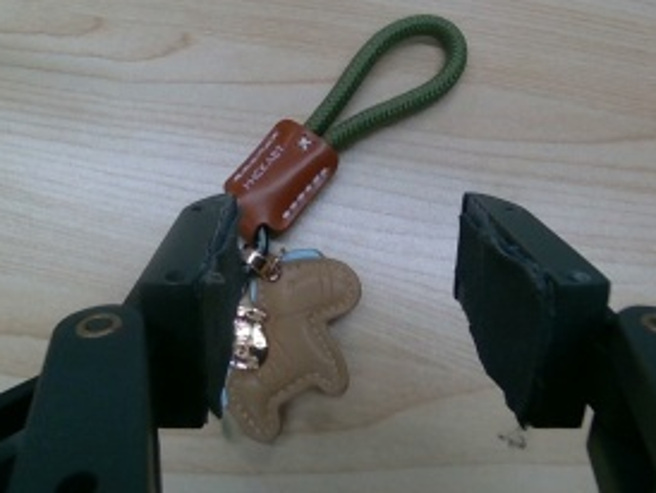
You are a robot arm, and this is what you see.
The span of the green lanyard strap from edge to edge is 2.8 cm.
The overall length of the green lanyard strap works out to 6.1 cm.
